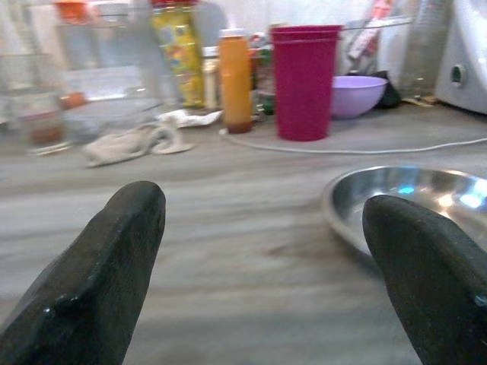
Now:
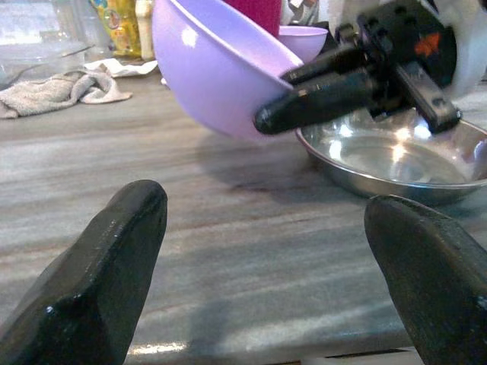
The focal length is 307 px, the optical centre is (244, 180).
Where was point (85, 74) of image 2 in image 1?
[155, 127]
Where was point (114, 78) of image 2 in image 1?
[180, 129]
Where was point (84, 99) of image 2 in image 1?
[152, 150]
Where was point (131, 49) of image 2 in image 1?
[198, 101]
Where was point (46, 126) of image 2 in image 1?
[119, 175]
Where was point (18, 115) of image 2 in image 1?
[100, 164]
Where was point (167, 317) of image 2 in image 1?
out of view
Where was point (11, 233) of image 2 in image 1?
hidden
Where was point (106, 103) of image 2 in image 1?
[170, 153]
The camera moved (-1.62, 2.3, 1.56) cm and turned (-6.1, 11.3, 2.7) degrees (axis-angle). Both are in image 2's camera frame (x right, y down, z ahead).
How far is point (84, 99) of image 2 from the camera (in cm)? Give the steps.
In image 1: (152, 150)
Lens distortion: small
Corrected for the turn = (152, 150) rotated by (6.1, -11.3, -2.7) degrees = (76, 119)
Disparity in y = 119 - 99 = 20 px
Pixels from centre = 119 - 180 = -61 px
Depth = (focal length * move down - pixels from centre * move ahead) / disparity = (307 * 2.3 - (-61) * 1.56) / 20 = (706.1 - (-95.16)) / 20 = 801.26 / 20 = 40.1 cm
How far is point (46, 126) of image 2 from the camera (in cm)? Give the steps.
In image 1: (119, 175)
Lens distortion: small
Corrected for the turn = (119, 175) rotated by (6.1, -11.3, -2.7) degrees = (39, 148)
Disparity in y = 148 - 126 = 22 px
Pixels from centre = 148 - 180 = -32 px
Depth = (focal length * move down - pixels from centre * move ahead) / disparity = (307 * 2.3 - (-32) * 1.56) / 22 = (706.1 - (-49.92)) / 22 = 756.02 / 22 = 34.4 cm
